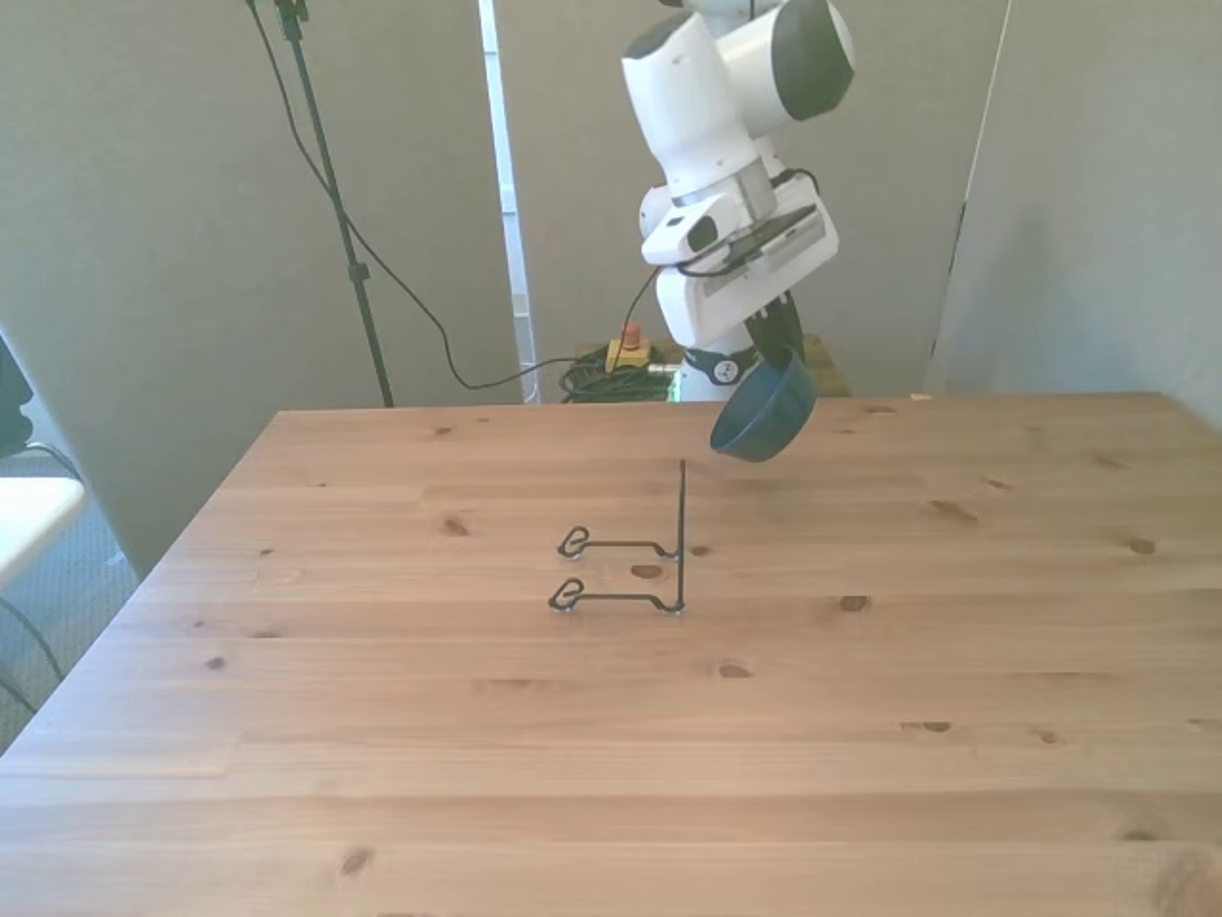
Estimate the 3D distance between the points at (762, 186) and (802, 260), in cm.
9.5
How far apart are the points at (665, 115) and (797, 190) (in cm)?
15.7
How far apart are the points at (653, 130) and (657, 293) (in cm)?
13.5
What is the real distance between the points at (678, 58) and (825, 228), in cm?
21.9
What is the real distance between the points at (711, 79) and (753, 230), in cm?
12.8
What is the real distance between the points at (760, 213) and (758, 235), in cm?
2.3
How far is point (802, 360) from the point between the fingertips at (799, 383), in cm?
2.7
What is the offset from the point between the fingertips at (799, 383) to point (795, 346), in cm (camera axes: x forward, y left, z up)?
-2.4, 1.0, 3.3
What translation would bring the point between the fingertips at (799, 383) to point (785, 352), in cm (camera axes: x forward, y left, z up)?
-2.8, 2.0, 2.7
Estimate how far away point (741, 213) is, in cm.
64.3
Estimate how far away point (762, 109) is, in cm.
66.8
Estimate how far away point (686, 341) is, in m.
0.677
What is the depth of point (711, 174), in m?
0.632
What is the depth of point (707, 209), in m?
0.638
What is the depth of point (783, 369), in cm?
74.1
